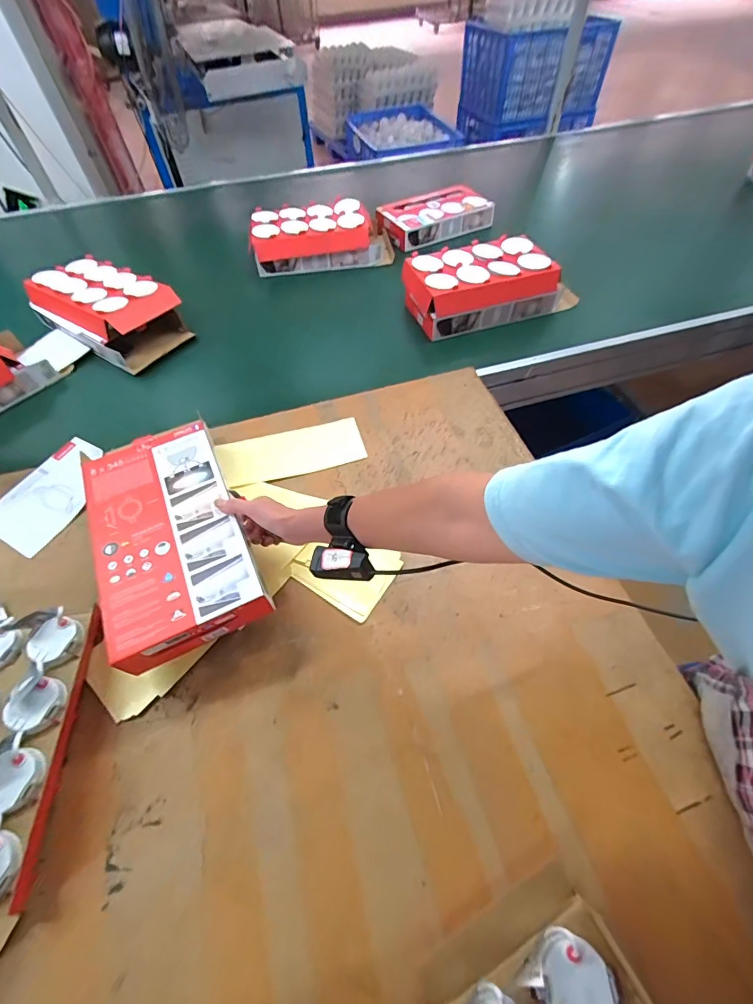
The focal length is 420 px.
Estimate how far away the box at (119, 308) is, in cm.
97.1
